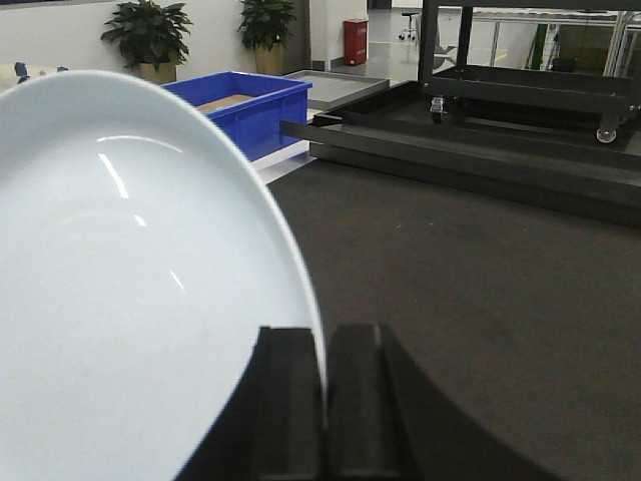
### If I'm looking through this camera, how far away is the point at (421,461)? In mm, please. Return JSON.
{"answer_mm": 69}

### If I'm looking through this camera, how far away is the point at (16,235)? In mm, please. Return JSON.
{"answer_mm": 181}

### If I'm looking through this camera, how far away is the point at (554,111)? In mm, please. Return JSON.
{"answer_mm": 1583}

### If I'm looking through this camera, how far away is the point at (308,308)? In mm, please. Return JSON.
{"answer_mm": 147}

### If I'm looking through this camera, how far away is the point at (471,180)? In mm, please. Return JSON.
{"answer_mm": 1002}

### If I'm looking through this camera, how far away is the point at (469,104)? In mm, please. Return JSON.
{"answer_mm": 1714}

